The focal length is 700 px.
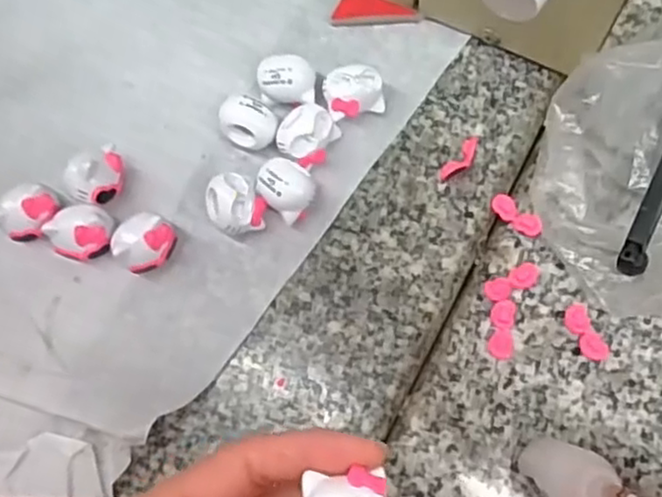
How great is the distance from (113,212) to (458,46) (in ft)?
0.571

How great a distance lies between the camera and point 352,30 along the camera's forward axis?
332mm

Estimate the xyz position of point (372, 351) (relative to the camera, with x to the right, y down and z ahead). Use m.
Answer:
(0.017, 0.043, 0.293)

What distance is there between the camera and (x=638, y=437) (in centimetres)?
27.9

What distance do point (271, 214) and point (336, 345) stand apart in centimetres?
6.4

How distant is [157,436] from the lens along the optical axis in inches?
11.47

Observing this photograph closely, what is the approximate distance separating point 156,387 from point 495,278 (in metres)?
0.149

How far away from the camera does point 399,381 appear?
0.950 ft

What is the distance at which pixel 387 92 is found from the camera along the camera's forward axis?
1.052 ft

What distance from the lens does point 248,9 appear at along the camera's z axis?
33.8 cm

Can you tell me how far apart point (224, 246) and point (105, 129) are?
0.077 m

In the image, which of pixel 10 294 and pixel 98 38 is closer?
pixel 10 294

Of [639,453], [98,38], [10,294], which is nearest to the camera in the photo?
[639,453]

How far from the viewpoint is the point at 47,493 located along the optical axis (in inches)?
11.06

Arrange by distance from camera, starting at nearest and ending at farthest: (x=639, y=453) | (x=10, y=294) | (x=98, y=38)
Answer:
(x=639, y=453)
(x=10, y=294)
(x=98, y=38)

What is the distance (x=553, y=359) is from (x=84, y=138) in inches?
9.02

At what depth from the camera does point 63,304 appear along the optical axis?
305mm

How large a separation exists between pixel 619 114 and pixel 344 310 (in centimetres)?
14.0

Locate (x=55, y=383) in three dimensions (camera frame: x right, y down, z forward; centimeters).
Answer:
(-11.1, 5.5, 28.8)

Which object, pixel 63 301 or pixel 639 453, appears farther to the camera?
pixel 63 301

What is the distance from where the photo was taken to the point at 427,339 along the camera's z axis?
0.294m

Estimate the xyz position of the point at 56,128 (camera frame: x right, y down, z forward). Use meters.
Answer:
(-0.126, -0.055, 0.328)
